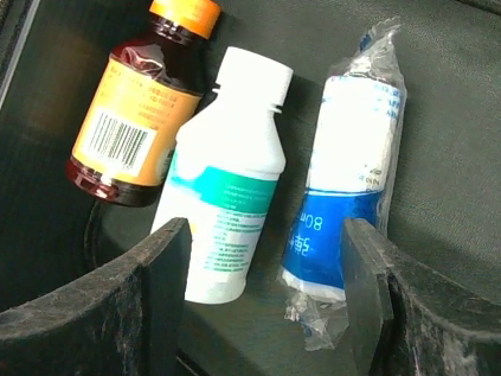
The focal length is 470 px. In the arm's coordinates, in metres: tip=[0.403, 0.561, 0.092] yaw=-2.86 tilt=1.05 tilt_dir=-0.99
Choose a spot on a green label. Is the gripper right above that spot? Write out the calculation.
Green label: at (229, 182)
Going straight down, the gripper lands at: (300, 224)
Error right in the picture ≈ -0.023 m
Error up in the picture ≈ 0.016 m
Picture right, in the arm's axes = (cos(yaw), sin(yaw)) = (cos(-2.86), sin(-2.86)) = (-0.961, -0.278)
Picture up, in the arm's axes = (-sin(yaw), cos(yaw)) = (0.278, -0.961)
Move = error right × picture right + error up × picture up = -0.023 × (-0.961, -0.278) + 0.016 × (0.278, -0.961) = (0.027, -0.009) m
Target = tip + move = (0.403, 0.561) + (0.027, -0.009) = (0.430, 0.552) m
Length of the move = √(0.027² + (-0.009)²) = 0.028 m
Lined up (within 0.02 m)? 0.028 ≥ 0.02, so no
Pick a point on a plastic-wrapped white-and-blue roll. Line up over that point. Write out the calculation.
Plastic-wrapped white-and-blue roll: at (346, 166)
Going straight down, the gripper lands at: (300, 224)
Error right in the picture ≈ 0.018 m
Error up in the picture ≈ 0.021 m
Picture right, in the arm's axes = (cos(yaw), sin(yaw)) = (cos(-2.86), sin(-2.86)) = (-0.961, -0.278)
Picture up, in the arm's axes = (-sin(yaw), cos(yaw)) = (0.278, -0.961)
Move = error right × picture right + error up × picture up = 0.018 × (-0.961, -0.278) + 0.021 × (0.278, -0.961) = (-0.011, -0.025) m
Target = tip + move = (0.403, 0.561) + (-0.011, -0.025) = (0.392, 0.536) m
Length of the move = √((-0.011)² + (-0.025)²) = 0.027 m
Lined up before moving (within 0.02 m)? 0.027 ≥ 0.02, so no
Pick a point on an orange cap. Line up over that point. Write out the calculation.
Orange cap: at (186, 7)
Going straight down, the gripper lands at: (300, 224)
Error right in the picture ≈ -0.049 m
Error up in the picture ≈ 0.092 m
Picture right, in the arm's axes = (cos(yaw), sin(yaw)) = (cos(-2.86), sin(-2.86)) = (-0.961, -0.278)
Picture up, in the arm's axes = (-sin(yaw), cos(yaw)) = (0.278, -0.961)
Move = error right × picture right + error up × picture up = -0.049 × (-0.961, -0.278) + 0.092 × (0.278, -0.961) = (0.073, -0.075) m
Target = tip + move = (0.403, 0.561) + (0.073, -0.075) = (0.476, 0.486) m
Length of the move = √(0.073² + (-0.075)²) = 0.105 m
Lined up before moving (within 0.02 m)? 0.105 ≥ 0.02, so no
